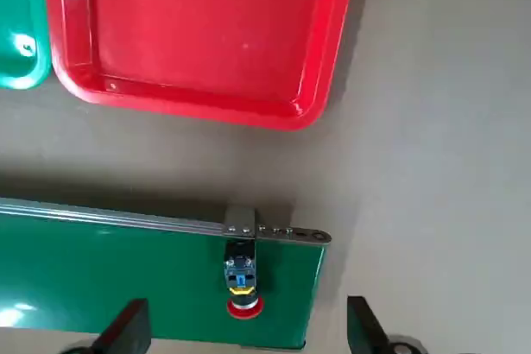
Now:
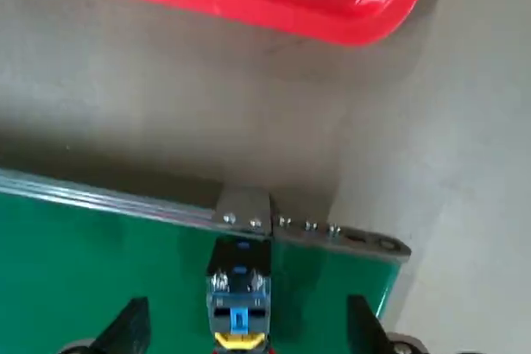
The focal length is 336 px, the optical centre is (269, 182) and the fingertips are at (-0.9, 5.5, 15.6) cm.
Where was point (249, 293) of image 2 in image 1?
[245, 268]
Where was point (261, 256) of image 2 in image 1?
[249, 248]
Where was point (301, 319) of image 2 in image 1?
[273, 279]
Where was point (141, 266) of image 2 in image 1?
[184, 257]
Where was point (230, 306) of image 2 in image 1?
[236, 275]
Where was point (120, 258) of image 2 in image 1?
[172, 253]
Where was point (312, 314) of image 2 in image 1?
[279, 276]
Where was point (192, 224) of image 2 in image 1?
[212, 234]
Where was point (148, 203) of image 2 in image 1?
[184, 223]
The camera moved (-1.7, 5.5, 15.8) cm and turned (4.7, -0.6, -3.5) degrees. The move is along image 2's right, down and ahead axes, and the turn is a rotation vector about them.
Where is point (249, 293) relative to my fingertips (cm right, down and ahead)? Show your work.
Match in image 1: (245, 268)
Lens distortion: small
Corrected for the turn = (245, 268) rotated by (-4.7, 0.6, 3.5) degrees = (242, 296)
Disparity in x = 242 − 249 = -7 px, too small to triangulate
Estimated depth ≈ 15.4 cm
Right of the camera = (x − centre x) × depth / focal length = (249 − 269) × 15.4 / 336 = -0.9 cm
Down from the camera = (y − centre y) × depth / focal length = (293 − 182) × 15.4 / 336 = 5.1 cm
From the fingertips = (right, down, depth) − fingertips = (-0.9, 5.1, 15.4) − (-0.9, 5.5, 15.6) = (0.0, -0.4, -0.2) cm
Between the fingers? yes
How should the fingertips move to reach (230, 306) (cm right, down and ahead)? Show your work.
Match in image 1: (236, 275)
Lens distortion: small
Corrected for the turn = (236, 275) rotated by (-4.7, 0.6, 3.5) degrees = (232, 303)
Disparity in y = 303 − 306 = -3 px, too small to triangulate
Estimated depth ≈ 15.4 cm
Right of the camera = (x − centre x) × depth / focal length = (230 − 269) × 15.4 / 336 = -1.8 cm
Down from the camera = (y − centre y) × depth / focal length = (306 − 182) × 15.4 / 336 = 5.7 cm
From the fingertips = (right, down, depth) − fingertips = (-1.8, 5.7, 15.4) − (-0.9, 5.5, 15.6) = (-0.9, 0.2, -0.2) cm
Between the fingers? yes
